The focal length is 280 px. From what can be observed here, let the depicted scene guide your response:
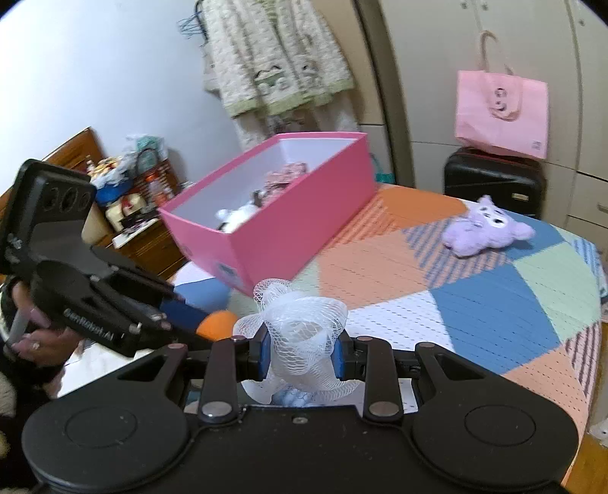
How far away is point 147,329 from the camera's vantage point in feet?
0.487

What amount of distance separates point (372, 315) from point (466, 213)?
0.226 meters

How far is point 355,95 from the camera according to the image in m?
1.145

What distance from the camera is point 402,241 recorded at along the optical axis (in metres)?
0.357

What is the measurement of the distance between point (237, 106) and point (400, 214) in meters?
0.779

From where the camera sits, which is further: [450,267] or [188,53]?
[188,53]

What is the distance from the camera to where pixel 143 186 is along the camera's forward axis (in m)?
1.195

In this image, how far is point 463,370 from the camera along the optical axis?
7.2 centimetres

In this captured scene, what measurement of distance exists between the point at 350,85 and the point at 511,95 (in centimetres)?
66.6

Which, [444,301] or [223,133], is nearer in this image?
[444,301]

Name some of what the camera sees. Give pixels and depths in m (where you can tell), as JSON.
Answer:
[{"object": "white mesh puff", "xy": [304, 335]}, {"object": "pink tote bag", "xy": [502, 114], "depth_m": 0.603}, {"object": "black suitcase", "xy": [494, 183], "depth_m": 0.680}, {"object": "purple plush toy", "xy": [483, 234], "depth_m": 0.280}, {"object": "sponge", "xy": [217, 323], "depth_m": 0.196}]

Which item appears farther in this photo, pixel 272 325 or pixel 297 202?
pixel 297 202

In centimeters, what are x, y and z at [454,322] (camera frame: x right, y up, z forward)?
(15.2, -5.8, 24.4)

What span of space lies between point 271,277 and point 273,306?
191 mm

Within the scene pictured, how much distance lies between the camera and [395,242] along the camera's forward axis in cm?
36.0

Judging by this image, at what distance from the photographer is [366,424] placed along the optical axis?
0.052 m

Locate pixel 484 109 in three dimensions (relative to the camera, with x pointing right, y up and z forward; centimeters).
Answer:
(57.3, 47.7, 64.2)

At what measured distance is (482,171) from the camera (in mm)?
699
